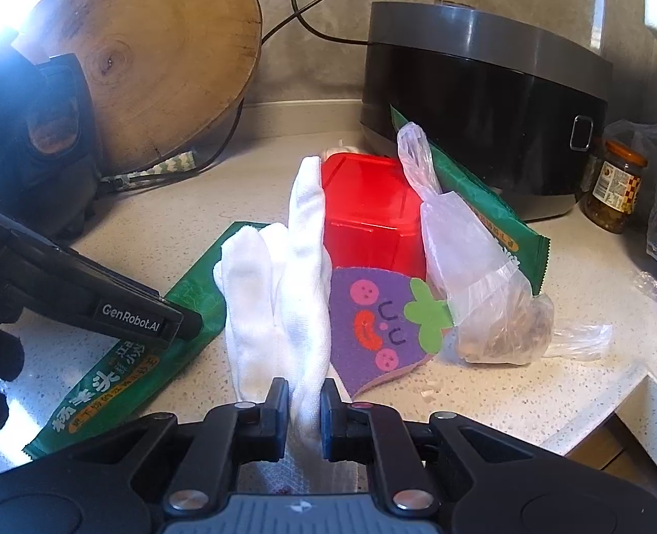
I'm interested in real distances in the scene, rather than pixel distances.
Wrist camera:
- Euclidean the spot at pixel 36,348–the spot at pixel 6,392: 42 mm
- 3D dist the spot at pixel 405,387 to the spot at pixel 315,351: 99 mm
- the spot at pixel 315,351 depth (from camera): 140 mm
